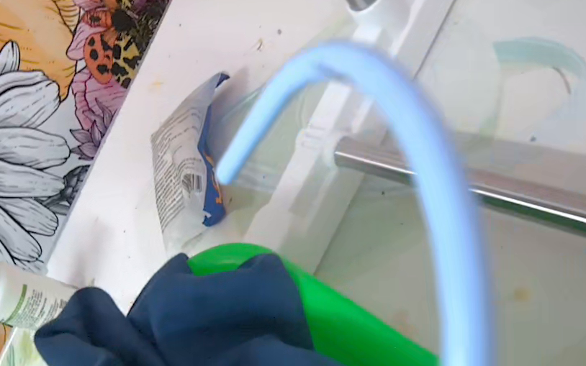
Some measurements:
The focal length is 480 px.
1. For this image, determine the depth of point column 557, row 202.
The camera is 23.0 centimeters from point column 557, row 202.
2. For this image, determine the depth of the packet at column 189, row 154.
The camera is 37.7 centimeters from the packet at column 189, row 154.
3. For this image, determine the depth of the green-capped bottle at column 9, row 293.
The camera is 38.1 centimeters from the green-capped bottle at column 9, row 293.
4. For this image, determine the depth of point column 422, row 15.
The camera is 32.8 centimeters from point column 422, row 15.
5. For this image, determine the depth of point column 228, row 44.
The camera is 47.3 centimeters from point column 228, row 44.
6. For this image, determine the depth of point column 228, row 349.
The camera is 19.2 centimeters from point column 228, row 349.
